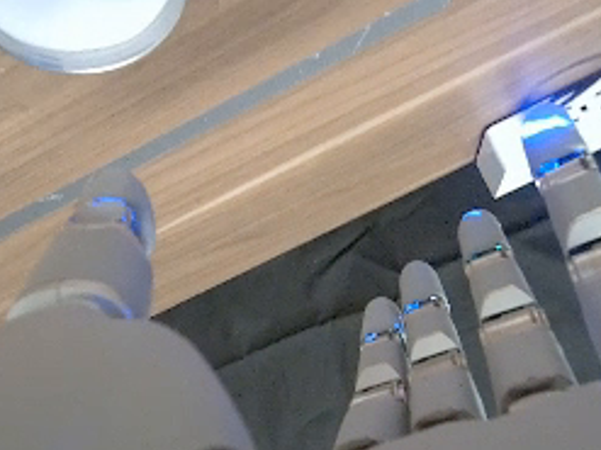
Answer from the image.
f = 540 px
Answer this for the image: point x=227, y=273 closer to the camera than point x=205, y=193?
nope

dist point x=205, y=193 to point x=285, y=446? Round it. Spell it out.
thirty-seven centimetres

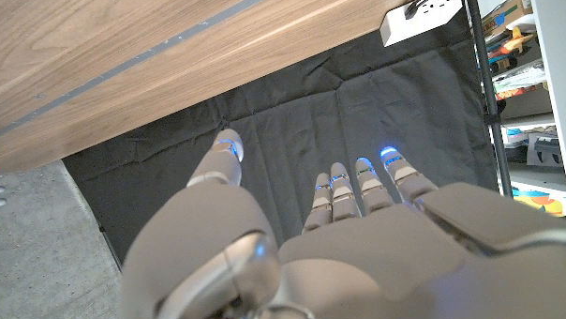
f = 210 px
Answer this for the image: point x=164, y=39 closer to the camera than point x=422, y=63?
yep

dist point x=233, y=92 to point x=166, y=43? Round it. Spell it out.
thirty-six centimetres

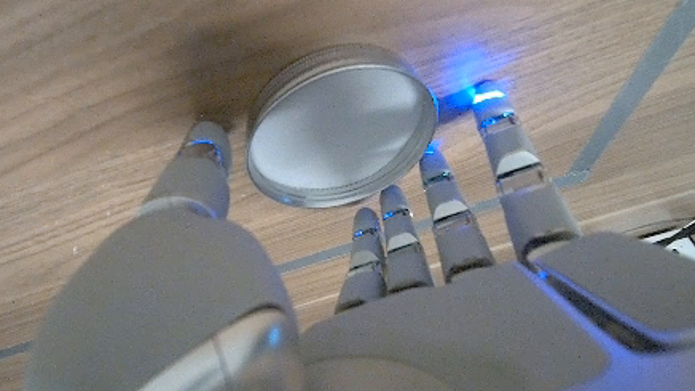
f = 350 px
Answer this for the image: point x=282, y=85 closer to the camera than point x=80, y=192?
yep

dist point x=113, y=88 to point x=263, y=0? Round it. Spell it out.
six centimetres

